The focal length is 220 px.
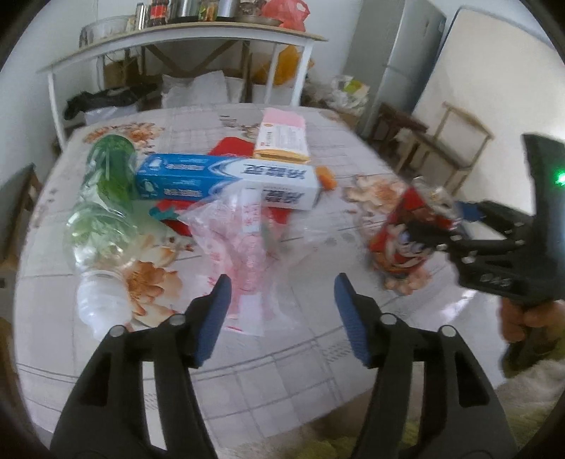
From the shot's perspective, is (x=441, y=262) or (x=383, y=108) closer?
(x=441, y=262)

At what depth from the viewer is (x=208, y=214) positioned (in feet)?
0.54

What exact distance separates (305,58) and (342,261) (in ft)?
2.62

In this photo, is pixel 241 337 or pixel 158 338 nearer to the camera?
pixel 158 338

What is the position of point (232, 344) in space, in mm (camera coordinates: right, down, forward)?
(-37, 85, 135)

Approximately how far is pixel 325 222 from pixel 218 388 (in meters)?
0.20

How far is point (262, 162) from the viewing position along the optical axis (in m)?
0.23

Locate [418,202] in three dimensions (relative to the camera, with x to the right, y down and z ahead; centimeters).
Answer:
(11.3, -1.9, 15.7)

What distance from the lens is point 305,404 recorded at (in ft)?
0.37

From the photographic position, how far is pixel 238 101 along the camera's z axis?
1.20 metres

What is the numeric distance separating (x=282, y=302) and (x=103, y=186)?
177mm

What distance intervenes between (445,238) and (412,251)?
45 millimetres

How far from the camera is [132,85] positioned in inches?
28.02

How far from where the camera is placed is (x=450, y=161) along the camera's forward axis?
0.90 m

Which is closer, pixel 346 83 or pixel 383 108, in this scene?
pixel 383 108

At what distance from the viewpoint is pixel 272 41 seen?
0.58 metres

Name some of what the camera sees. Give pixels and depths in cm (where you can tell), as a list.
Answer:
- green plastic bottle [102, 208]: 11.6 cm
- clear plastic bag [247, 247]
- blue-and-white toothpaste box [226, 180]: 20.5 cm
- yellow box [282, 141]: 28.8 cm

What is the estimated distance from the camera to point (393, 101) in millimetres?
1521
